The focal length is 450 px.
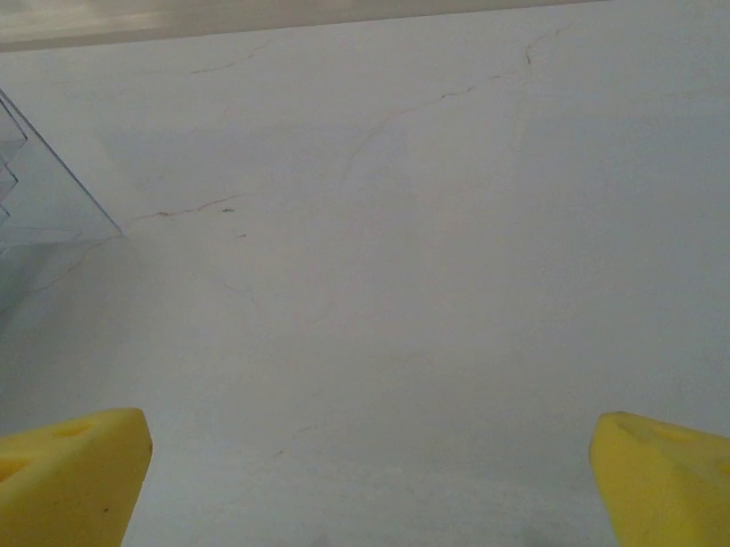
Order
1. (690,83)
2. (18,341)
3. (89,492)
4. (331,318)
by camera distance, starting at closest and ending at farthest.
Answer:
(89,492), (331,318), (18,341), (690,83)

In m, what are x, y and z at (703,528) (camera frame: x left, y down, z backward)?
(-0.050, 0.037, -0.065)

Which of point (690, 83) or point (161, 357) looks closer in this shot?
point (161, 357)

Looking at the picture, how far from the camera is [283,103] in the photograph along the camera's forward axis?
1.029ft

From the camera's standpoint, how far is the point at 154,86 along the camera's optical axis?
0.368 m

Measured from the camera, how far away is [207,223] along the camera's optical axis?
0.246m

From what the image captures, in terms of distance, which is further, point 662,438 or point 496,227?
point 496,227

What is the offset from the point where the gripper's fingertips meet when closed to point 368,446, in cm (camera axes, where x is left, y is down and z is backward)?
(-0.1, 2.7, -6.3)

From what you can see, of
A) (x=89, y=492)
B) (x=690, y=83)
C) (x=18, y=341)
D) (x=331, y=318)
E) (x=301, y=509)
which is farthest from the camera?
(x=690, y=83)

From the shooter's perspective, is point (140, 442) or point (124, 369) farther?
point (124, 369)

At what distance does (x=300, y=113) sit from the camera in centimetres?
30.1

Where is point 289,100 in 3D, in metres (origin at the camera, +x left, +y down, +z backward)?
(0.052, -0.122, -0.314)

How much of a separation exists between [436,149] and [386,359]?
13.3 cm

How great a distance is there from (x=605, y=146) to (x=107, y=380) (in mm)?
265

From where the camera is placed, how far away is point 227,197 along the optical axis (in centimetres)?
25.9

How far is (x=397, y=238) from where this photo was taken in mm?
215

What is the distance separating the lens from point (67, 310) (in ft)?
0.730

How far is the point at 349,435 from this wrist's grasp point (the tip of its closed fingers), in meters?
0.071

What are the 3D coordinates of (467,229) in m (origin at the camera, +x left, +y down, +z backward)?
(-0.049, -0.021, -0.212)

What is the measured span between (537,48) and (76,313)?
323 millimetres

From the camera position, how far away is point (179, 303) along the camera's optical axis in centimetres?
21.3

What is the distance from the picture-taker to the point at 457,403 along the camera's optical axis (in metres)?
0.161

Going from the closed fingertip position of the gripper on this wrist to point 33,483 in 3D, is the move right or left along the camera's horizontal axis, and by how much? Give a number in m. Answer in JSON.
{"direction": "left", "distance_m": 0.049}

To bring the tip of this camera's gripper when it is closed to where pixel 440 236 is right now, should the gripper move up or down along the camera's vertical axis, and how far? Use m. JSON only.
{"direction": "up", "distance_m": 0.051}

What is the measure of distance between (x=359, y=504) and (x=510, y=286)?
103mm

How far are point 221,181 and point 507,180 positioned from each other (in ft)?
0.537
